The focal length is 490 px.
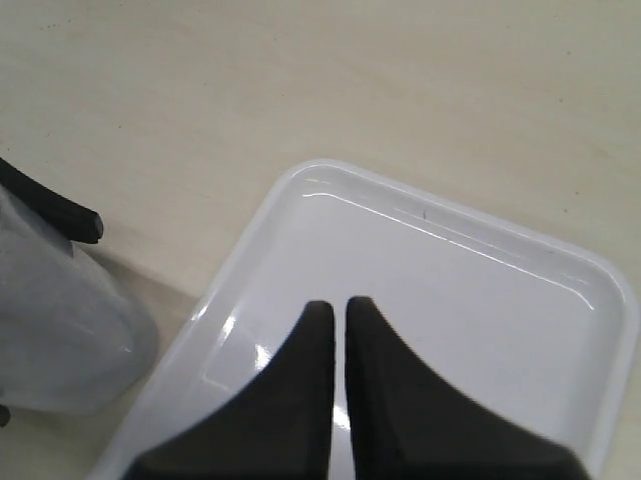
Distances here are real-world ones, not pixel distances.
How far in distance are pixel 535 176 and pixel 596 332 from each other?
0.304ft

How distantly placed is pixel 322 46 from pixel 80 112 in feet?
0.590

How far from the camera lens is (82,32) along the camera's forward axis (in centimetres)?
40.0

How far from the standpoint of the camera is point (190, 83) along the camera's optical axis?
14.08 inches

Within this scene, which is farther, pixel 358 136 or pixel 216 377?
pixel 358 136

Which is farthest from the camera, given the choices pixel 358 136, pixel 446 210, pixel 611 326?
pixel 358 136

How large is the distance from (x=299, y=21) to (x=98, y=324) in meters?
0.262

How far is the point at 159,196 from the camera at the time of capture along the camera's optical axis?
0.312 metres

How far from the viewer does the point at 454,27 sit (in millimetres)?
352

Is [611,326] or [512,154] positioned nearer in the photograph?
[611,326]

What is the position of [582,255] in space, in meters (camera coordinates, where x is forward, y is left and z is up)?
(0.261, -0.138, -0.018)

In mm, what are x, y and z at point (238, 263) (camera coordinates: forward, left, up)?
(273, 45, -24)

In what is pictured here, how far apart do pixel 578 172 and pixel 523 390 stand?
130 mm

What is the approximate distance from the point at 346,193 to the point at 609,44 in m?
0.203

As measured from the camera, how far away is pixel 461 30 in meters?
0.350

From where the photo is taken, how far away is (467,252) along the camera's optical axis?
27.0 centimetres

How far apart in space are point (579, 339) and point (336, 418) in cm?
12.4

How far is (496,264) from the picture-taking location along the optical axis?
0.265 m

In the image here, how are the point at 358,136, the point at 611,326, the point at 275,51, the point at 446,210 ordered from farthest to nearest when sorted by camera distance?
the point at 275,51 > the point at 358,136 > the point at 446,210 > the point at 611,326

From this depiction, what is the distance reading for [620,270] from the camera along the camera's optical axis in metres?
0.255

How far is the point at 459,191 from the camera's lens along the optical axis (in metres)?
0.288

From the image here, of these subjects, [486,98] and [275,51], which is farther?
[275,51]

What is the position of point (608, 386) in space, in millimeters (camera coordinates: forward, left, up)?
(228, -132, -76)
